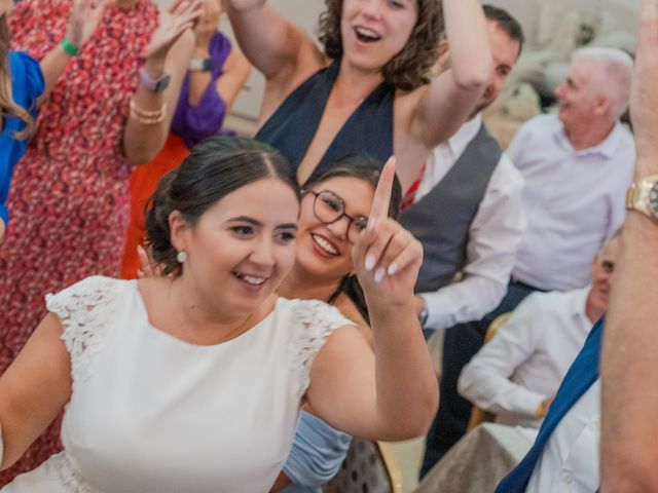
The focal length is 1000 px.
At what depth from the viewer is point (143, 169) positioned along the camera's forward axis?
9.93 feet

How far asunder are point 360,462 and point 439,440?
4.82 ft

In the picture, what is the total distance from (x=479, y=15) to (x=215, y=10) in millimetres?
705

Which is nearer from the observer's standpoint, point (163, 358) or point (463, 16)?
point (163, 358)

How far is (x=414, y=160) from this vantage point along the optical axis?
2244 mm

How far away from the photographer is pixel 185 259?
1.61 metres

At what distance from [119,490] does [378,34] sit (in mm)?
1182

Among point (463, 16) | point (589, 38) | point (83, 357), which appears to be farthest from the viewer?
point (589, 38)

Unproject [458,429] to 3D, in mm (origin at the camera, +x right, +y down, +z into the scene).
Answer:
(437, 622, 3393)

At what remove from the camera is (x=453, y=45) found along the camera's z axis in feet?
6.79

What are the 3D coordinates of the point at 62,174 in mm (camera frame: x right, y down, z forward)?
(-623, -169, 2340)

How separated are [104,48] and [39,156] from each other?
0.29 metres

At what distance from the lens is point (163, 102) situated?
7.75 feet

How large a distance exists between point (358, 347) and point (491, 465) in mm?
791

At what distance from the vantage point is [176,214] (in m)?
1.63

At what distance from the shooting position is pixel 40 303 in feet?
7.76

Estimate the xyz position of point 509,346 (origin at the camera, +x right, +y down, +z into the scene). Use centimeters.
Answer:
(52, 29, 290)

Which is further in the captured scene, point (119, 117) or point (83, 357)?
point (119, 117)

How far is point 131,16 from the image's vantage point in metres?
2.37

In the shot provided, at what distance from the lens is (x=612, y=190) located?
3.81m

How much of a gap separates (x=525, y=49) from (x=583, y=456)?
4863mm

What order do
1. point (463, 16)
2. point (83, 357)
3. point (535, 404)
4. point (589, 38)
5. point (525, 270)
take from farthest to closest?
point (589, 38) → point (525, 270) → point (535, 404) → point (463, 16) → point (83, 357)

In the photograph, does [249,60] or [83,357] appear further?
[249,60]
